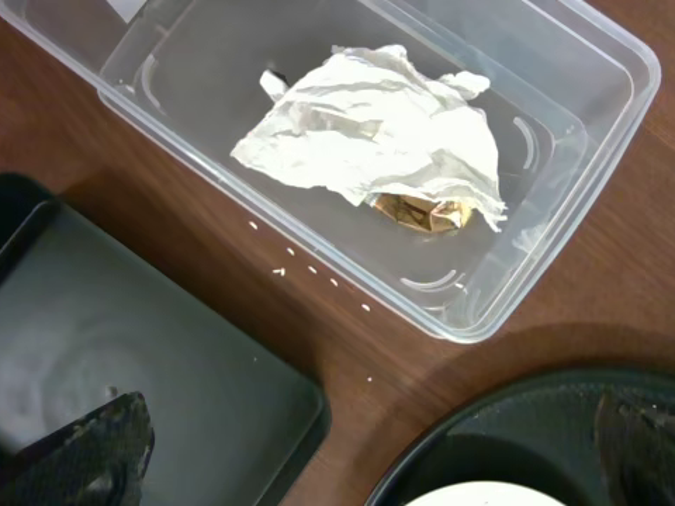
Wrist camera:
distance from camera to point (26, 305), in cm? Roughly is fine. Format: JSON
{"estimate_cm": 34}
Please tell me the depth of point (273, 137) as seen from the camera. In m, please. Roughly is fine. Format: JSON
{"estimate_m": 0.29}
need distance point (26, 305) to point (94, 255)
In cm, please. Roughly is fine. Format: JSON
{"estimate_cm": 6}
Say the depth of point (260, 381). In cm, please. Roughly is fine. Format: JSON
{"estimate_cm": 32}
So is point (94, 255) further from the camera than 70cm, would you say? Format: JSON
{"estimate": false}
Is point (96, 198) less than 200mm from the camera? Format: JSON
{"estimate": false}
